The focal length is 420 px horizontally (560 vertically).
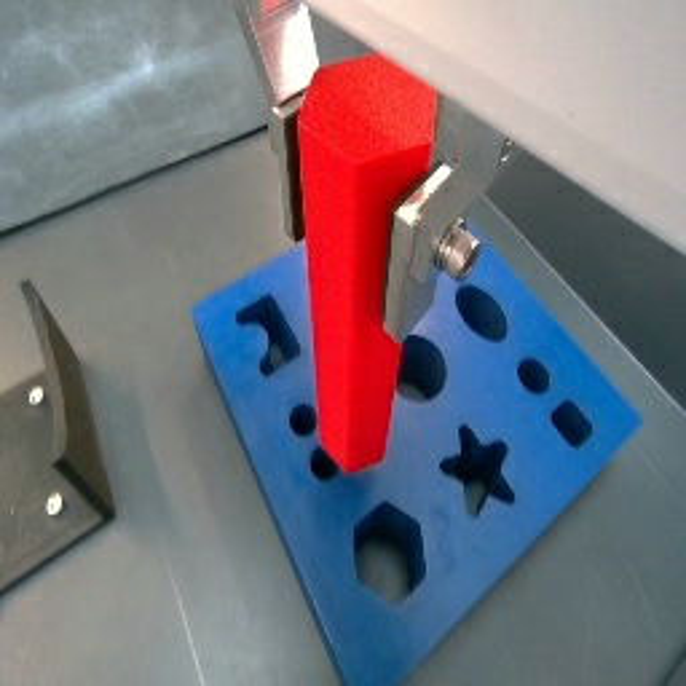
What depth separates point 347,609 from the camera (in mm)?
222

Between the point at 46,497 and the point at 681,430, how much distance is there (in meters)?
0.479

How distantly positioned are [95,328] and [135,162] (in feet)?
0.527

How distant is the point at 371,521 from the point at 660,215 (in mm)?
223

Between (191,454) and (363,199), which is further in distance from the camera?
(191,454)

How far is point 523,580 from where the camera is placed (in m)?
0.276

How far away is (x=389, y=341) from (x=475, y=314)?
193mm

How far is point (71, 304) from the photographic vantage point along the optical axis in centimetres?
37.6

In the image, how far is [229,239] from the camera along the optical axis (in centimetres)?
41.5

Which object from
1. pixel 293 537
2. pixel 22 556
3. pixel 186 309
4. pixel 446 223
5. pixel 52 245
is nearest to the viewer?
pixel 446 223

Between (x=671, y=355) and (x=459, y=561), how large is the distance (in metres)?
0.242

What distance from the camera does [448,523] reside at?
243 mm

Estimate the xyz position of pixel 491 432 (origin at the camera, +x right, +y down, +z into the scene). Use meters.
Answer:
(0.101, 0.044, 0.270)

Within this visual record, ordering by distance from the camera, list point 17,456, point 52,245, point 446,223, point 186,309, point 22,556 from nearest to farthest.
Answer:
point 446,223 < point 22,556 < point 17,456 < point 186,309 < point 52,245

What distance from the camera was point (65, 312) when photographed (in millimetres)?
371

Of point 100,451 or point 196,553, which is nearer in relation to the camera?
point 196,553

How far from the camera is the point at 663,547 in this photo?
11.30 inches

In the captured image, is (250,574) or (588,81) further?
(250,574)

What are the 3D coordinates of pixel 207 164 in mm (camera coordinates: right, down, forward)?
(-143, -150, 467)

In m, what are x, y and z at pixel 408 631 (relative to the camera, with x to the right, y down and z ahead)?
(0.038, 0.113, 0.218)

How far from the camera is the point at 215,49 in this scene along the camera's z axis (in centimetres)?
47.1

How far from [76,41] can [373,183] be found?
0.455 meters

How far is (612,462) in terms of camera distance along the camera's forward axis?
0.315 m
